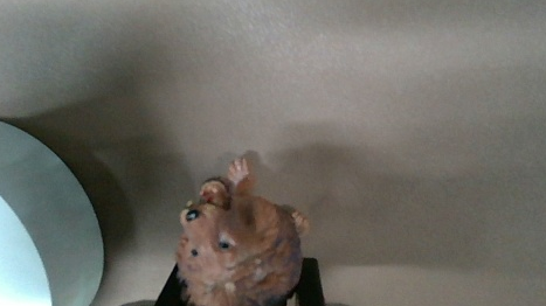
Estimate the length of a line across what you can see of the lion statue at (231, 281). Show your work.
Real span ≈ 3.2 cm
Opposite edges: (178, 275), (293, 289)
Apparent span = sqrt((293 - 178)^2 + (289 - 275)^2) = 116 px
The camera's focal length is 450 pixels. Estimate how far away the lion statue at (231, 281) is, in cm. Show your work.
Distance = focal length * real span / apparent span = 450 * 3.2 / 116 = 12.4 cm
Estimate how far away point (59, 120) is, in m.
0.20
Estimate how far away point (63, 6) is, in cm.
18.2
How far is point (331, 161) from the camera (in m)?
0.17
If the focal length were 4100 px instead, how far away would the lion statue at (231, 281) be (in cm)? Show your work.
Distance = focal length * real span / apparent span = 4100 * 3.2 / 116 = 113.1 cm
